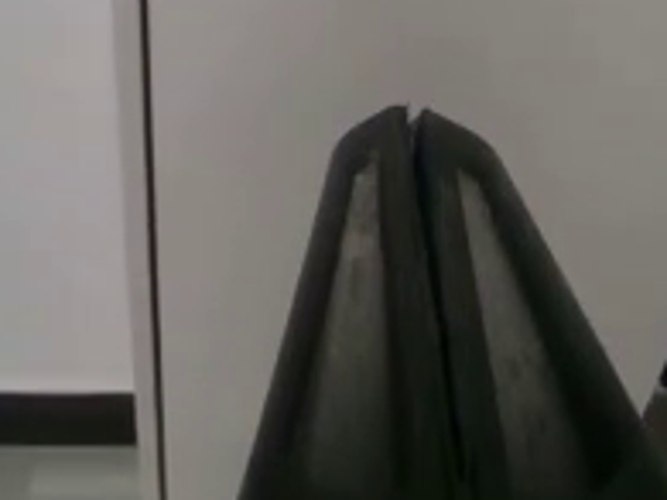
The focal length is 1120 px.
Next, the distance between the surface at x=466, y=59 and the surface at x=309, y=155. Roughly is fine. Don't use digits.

Sixty-five millimetres.

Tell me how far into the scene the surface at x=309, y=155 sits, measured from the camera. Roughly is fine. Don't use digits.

Three hundred ninety-nine millimetres.

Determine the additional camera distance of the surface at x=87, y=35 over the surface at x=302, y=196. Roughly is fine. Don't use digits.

Two hundred sixty-seven millimetres.

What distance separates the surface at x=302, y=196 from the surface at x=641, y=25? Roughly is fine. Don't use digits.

One hundred thirty-three millimetres.

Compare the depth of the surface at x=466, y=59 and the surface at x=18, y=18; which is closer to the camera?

The surface at x=466, y=59.

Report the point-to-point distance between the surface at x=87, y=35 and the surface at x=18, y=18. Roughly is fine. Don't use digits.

Forty-one millimetres.

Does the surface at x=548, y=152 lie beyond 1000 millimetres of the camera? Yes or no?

No.

